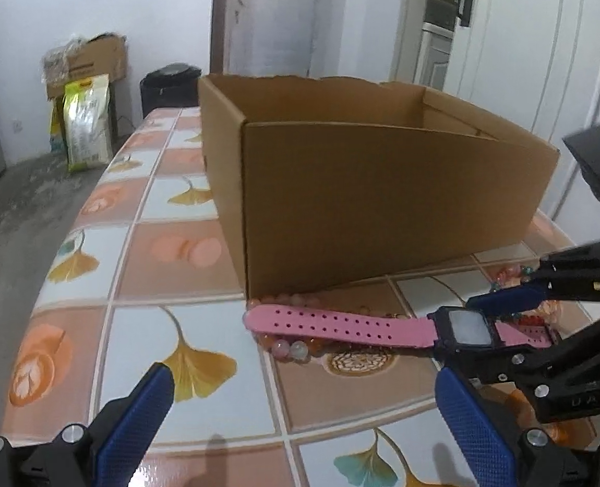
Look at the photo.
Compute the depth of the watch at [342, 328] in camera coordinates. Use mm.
187

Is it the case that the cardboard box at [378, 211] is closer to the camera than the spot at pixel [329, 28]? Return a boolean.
true

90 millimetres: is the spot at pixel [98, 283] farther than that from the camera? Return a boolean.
true

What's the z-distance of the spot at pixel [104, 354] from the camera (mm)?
165

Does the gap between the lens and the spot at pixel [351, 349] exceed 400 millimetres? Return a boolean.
false

